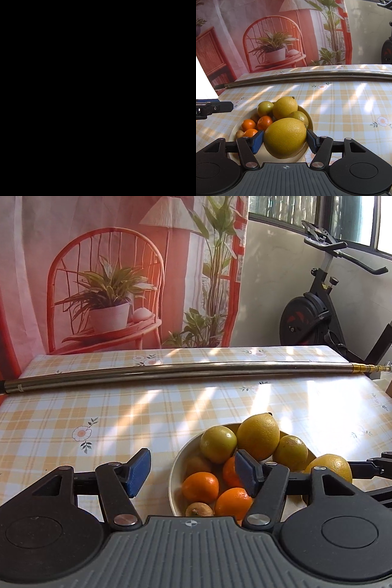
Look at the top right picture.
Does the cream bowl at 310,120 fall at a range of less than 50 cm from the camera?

yep

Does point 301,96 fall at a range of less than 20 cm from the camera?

nope

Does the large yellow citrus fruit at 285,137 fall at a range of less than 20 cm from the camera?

yep

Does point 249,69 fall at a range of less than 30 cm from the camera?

nope

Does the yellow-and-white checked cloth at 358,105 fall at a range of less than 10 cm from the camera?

nope

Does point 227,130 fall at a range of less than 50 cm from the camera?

yep

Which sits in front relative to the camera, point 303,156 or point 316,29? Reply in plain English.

I'd say point 303,156.

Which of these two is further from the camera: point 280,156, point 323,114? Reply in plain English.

Point 323,114, it's more distant.

